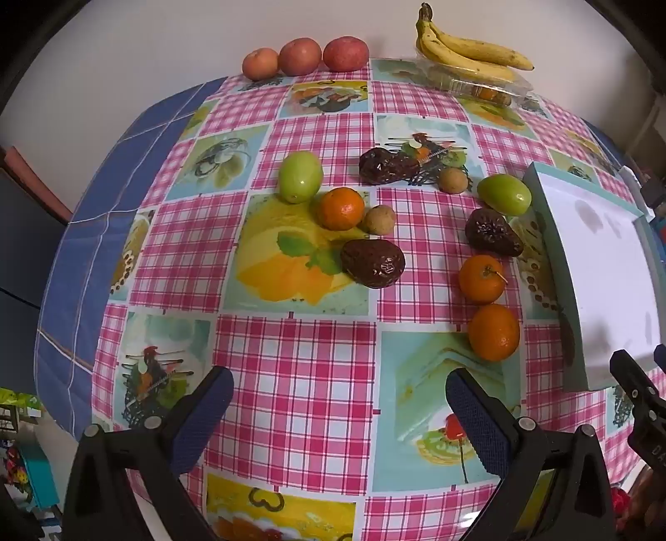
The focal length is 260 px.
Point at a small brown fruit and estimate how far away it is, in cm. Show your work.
Location: (380, 218)
Edges: (365, 217), (395, 223)
Span in pixels = √((395 − 365)² + (223 − 217)²) = 31 px
Actual span ≈ 2.4 cm
Distance from the camera = focal length × actual span ÷ span in pixels = 260 × 2.4 ÷ 31 = 20.1 cm
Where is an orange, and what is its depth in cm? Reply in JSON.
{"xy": [493, 331], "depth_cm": 14.0}
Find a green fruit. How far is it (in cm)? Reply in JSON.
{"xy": [301, 173], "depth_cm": 19.1}
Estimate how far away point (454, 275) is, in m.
0.186
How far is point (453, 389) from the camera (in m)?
0.091
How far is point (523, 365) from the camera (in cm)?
15.7
